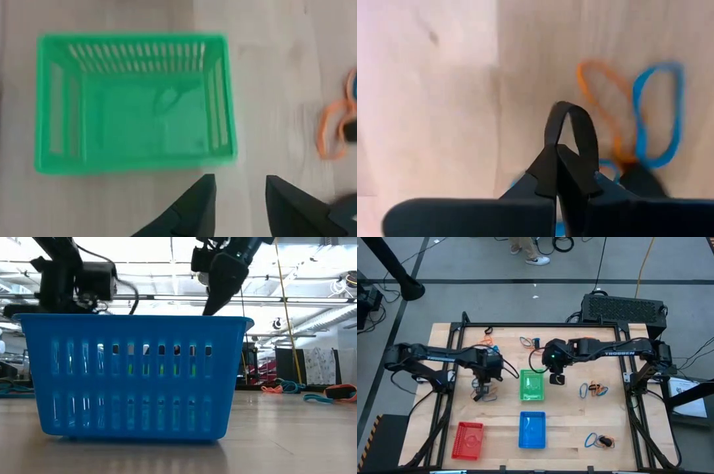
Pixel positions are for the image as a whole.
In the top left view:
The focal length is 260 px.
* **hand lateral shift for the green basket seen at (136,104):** Left 3.6 inches
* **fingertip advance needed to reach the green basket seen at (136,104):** 6.3 inches
